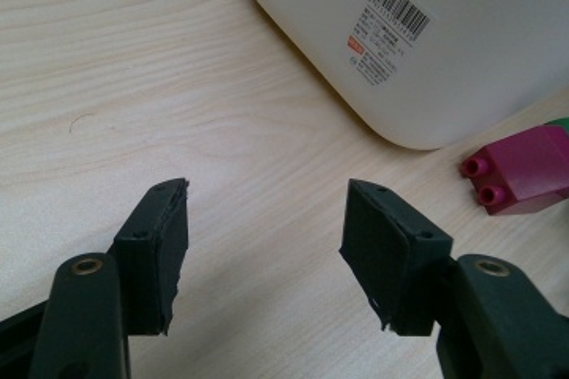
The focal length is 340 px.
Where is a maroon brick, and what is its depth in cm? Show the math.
Pixel: (525, 168)
Edges: (510, 136), (538, 211)
Size in pixels = sqrt((538 - 510)**2 + (211 - 136)**2) = 80 px
True size ~ 3.9 cm
Depth = focal length * true size / size in pixels = 340 * 3.9 / 80 = 16.6 cm
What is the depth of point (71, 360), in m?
0.05
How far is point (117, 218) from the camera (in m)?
0.13
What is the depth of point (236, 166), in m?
0.15
